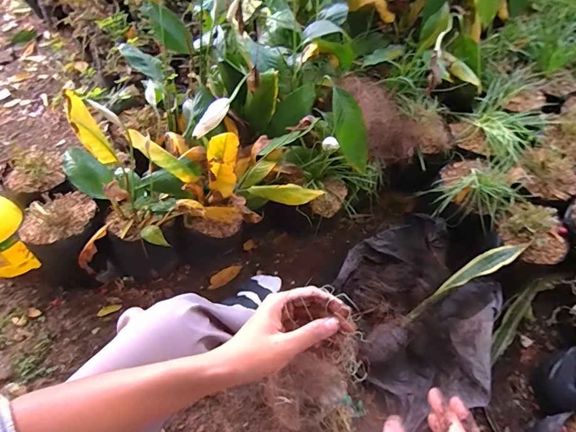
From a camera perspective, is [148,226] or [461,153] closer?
[148,226]

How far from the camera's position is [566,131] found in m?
0.855

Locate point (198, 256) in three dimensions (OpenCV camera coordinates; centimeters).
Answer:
(-21.9, 9.9, 89.5)

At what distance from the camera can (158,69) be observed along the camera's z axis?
31.46 inches

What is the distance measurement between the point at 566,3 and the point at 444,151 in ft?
1.740

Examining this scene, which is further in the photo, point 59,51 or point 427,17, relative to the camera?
point 59,51

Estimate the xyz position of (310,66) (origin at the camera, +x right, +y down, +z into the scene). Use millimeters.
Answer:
(52, -353, 860)

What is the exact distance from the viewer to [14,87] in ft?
4.142

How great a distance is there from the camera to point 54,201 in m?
0.767

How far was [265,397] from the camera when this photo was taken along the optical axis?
28.81 inches

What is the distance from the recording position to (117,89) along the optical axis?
1.101 metres

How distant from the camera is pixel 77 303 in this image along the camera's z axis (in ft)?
2.683

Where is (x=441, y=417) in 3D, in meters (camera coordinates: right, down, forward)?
(0.113, 0.149, 0.270)

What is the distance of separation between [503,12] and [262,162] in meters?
0.871

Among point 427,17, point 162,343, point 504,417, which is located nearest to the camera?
point 162,343

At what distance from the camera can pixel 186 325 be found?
395mm

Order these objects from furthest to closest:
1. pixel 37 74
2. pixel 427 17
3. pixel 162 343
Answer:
pixel 37 74
pixel 427 17
pixel 162 343

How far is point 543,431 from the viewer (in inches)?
26.28

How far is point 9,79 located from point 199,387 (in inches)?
57.84

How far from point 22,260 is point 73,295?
145 mm

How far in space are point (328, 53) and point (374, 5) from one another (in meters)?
0.208

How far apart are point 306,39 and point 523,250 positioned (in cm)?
61.8
